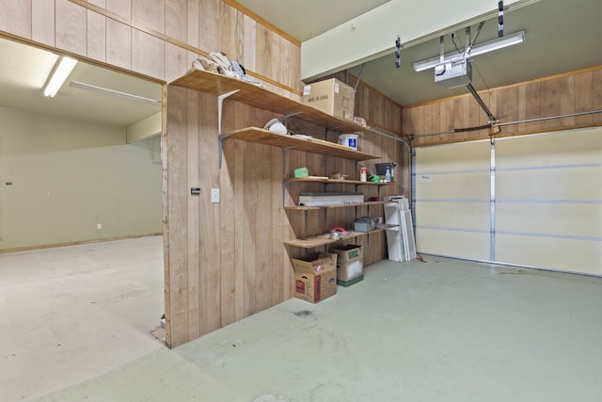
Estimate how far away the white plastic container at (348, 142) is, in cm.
353.3
